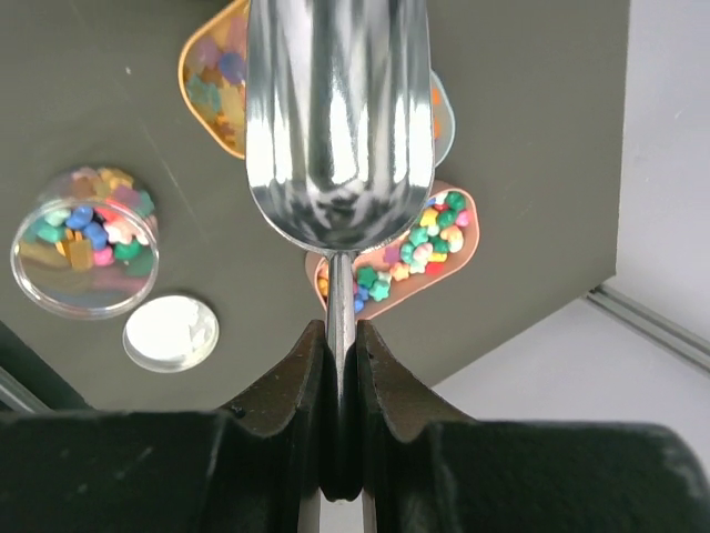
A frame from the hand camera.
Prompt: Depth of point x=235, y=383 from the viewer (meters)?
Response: 0.491 meters

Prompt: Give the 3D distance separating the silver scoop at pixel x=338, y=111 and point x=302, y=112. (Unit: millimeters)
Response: 10 millimeters

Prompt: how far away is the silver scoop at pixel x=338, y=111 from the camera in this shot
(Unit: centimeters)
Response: 11.7 centimeters

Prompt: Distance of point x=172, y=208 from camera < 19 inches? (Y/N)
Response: Y

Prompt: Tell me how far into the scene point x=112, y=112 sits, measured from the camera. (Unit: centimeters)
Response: 33.2 centimeters

